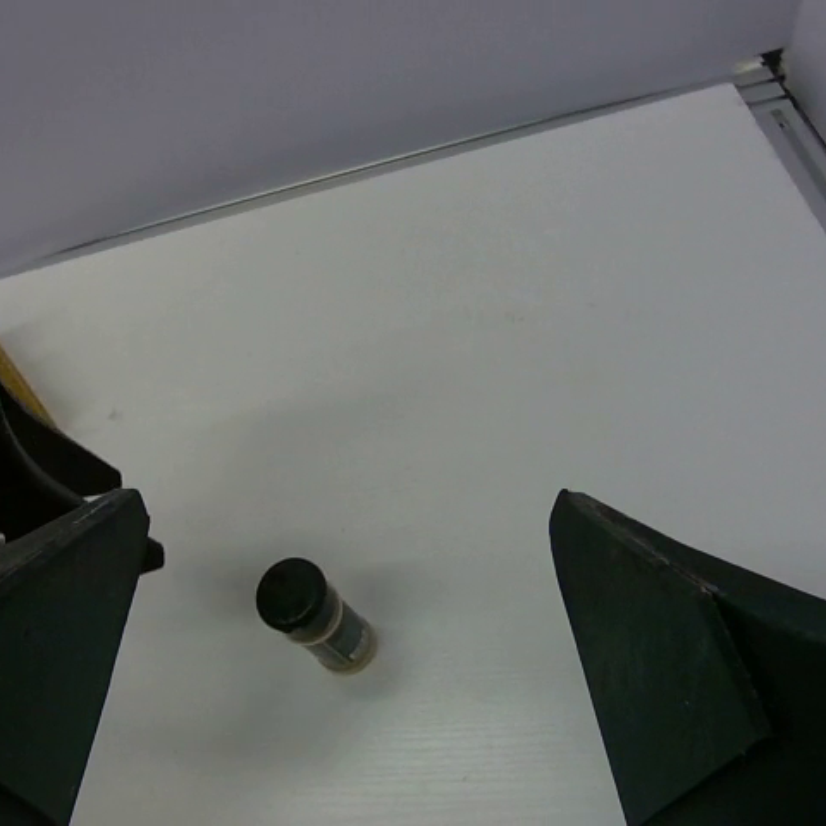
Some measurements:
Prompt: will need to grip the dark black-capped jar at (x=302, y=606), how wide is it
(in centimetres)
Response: Roughly 3.5 centimetres

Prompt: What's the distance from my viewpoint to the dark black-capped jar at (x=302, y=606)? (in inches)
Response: Roughly 14.2 inches

